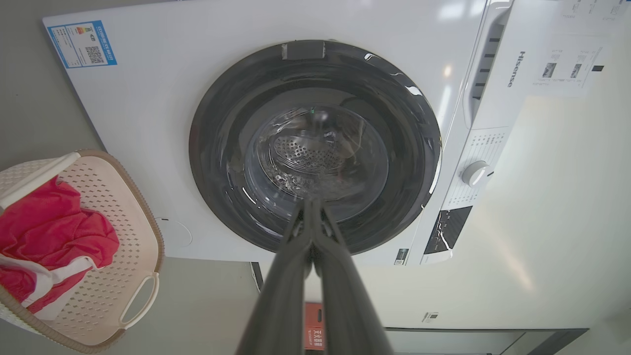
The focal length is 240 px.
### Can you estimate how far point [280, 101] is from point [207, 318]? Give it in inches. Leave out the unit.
39.2

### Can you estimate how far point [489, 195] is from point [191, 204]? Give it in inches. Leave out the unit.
35.6

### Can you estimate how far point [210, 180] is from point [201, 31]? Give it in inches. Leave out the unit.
11.0

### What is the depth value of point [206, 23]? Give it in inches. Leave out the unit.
15.5

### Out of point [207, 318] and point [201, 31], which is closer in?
point [201, 31]

